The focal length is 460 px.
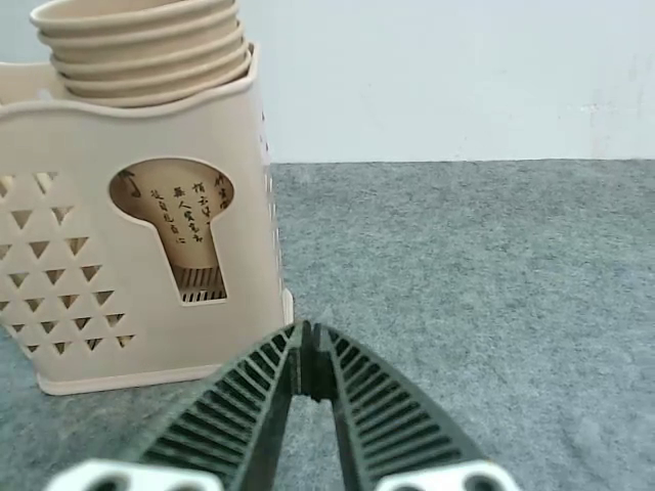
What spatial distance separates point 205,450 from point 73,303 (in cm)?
16.7

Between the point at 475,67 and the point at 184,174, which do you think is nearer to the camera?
the point at 184,174

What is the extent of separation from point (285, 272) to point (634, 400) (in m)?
0.219

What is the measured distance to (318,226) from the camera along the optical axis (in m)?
0.374

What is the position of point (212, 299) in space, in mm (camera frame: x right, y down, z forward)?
(-62, 26, 226)

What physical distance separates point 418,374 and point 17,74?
0.248 m

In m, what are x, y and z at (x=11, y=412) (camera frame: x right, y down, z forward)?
(-0.172, 0.088, 0.241)

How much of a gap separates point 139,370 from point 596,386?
24.3 centimetres

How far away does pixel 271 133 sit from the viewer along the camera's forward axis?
452 mm

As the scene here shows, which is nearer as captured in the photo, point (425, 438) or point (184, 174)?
point (425, 438)

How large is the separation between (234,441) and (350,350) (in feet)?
0.128

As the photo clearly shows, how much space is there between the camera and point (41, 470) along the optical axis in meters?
0.216

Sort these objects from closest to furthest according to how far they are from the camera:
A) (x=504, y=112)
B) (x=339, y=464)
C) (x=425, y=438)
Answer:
(x=425, y=438) < (x=339, y=464) < (x=504, y=112)

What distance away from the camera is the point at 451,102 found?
0.426 metres

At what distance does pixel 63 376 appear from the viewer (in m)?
0.246

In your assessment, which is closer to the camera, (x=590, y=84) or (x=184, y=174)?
(x=184, y=174)

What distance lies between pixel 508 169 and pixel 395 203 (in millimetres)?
125

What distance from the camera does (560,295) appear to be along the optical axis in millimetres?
300

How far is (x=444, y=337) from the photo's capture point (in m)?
0.274

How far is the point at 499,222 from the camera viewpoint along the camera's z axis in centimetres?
36.9

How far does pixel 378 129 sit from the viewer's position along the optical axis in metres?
0.445

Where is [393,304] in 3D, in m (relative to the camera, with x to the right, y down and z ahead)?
(0.035, 0.038, 0.298)

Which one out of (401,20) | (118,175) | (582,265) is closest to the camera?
(118,175)
